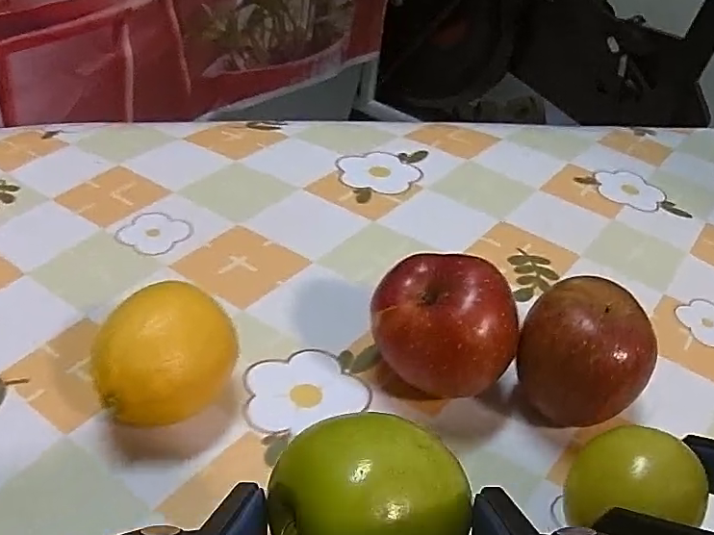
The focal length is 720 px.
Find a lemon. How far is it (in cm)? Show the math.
Pixel: (164, 355)
Endpoints: (107, 407), (218, 304)
Size in pixels = √((218 - 107)² + (407 - 304)²) = 151 px
Physical size ≈ 6.1 cm
Depth = focal length × physical size / size in pixels = 720 × 6.1 / 151 = 29.1 cm
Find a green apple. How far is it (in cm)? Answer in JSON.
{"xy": [367, 495], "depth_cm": 13.9}
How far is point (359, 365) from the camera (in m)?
0.333
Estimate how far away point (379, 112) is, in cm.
146.1
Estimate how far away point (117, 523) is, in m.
0.257
